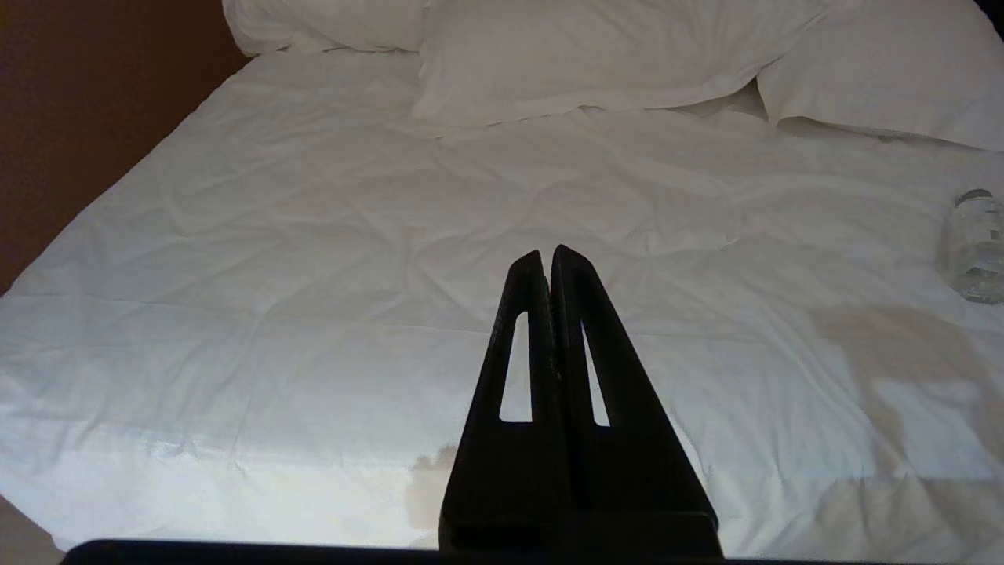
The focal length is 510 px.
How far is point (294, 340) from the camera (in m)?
0.557
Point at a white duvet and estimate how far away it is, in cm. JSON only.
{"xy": [245, 318], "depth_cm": 57.9}
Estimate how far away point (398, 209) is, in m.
0.723
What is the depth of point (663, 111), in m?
0.911
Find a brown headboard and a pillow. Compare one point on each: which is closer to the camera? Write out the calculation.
Brown headboard: at (113, 63), depth ≈ 166.1 cm
Pillow: at (524, 57), depth ≈ 89.0 cm
Depths: 89.0 < 166.1
Closer to the camera: pillow
